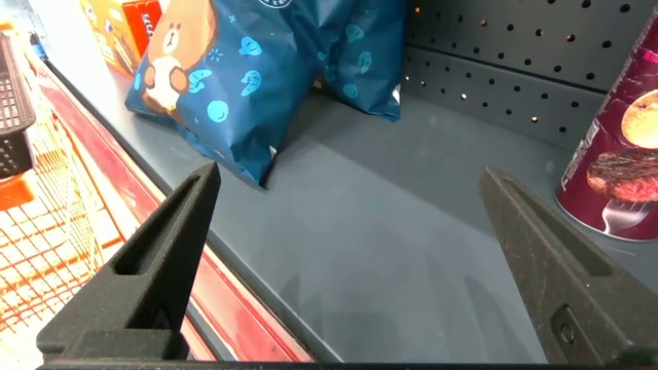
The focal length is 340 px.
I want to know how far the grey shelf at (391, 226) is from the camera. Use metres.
The depth of the grey shelf at (391, 226) is 0.225 m.
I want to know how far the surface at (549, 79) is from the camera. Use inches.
In camera coordinates, the surface at (549, 79) has a depth of 11.4 in.
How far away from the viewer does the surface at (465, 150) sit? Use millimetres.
The camera is separated from the surface at (465, 150) by 292 mm.
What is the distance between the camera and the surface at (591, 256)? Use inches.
In this image, the depth of the surface at (591, 256) is roughly 3.2 in.
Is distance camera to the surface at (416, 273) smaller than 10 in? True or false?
true
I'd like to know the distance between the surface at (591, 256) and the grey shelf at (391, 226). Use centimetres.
The distance of the surface at (591, 256) from the grey shelf at (391, 226) is about 14.5 cm.
